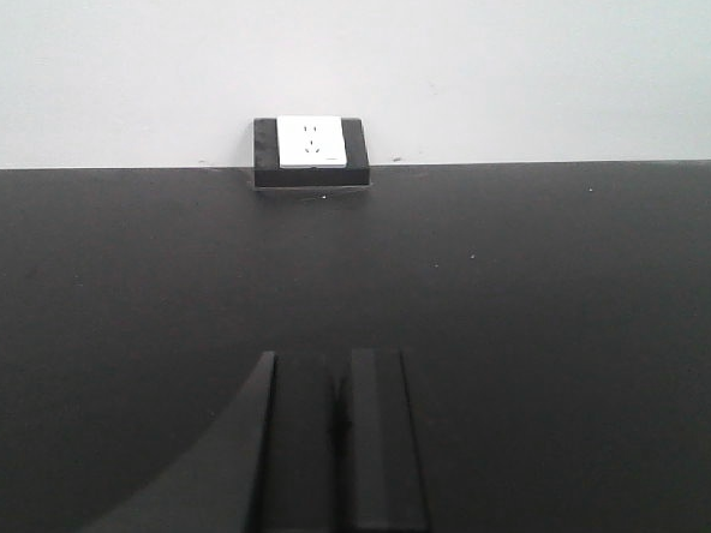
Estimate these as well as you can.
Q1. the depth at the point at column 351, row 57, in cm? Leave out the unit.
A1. 77.8

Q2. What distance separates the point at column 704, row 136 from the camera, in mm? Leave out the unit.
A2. 930

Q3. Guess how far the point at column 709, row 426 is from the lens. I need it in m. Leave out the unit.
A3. 0.379

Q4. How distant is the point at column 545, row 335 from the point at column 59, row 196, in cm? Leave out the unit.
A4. 55.8

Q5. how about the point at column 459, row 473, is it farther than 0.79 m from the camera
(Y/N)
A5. N

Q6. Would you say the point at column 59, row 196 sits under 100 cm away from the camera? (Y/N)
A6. Y

